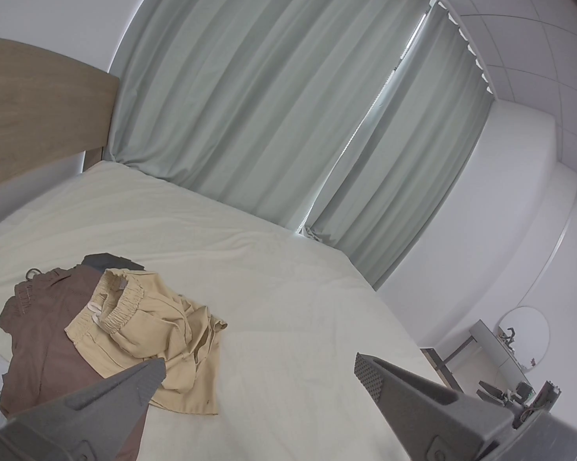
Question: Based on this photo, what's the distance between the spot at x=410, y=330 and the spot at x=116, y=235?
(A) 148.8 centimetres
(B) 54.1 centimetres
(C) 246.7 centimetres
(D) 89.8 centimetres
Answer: C

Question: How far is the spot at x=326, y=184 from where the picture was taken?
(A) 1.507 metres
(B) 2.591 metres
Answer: A

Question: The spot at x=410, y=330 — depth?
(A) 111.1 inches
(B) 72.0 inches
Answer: B

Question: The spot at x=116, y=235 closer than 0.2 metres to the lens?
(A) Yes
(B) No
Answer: B

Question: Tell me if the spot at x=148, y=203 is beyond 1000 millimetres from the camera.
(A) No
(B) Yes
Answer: A

